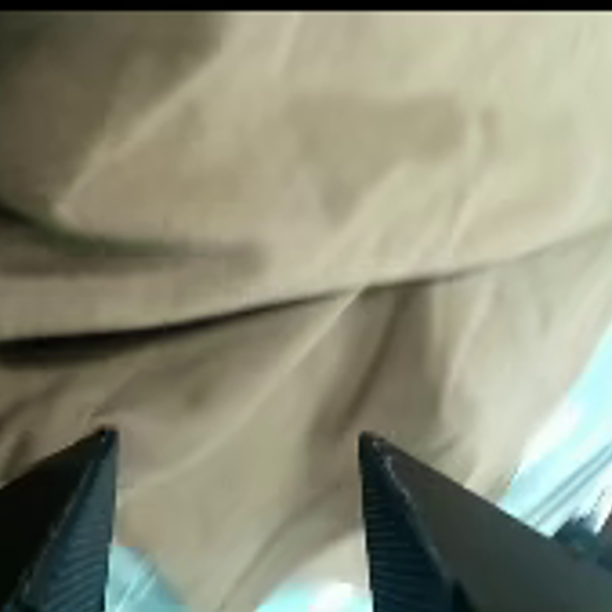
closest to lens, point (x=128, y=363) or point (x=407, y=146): point (x=128, y=363)
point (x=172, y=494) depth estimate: 26 cm
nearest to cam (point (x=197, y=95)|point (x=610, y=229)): point (x=197, y=95)
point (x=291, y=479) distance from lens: 31 cm
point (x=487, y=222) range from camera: 33 cm
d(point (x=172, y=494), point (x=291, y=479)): 6 cm
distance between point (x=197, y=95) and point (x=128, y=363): 7 cm
